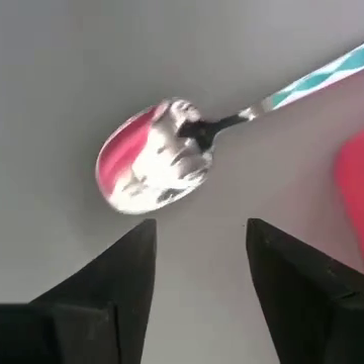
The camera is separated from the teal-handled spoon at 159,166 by 13.8 cm.
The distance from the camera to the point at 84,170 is 14.8 cm.
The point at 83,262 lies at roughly 15.5 cm from the camera.
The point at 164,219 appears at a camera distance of 16.1 cm.
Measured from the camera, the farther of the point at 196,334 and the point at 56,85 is the point at 196,334.
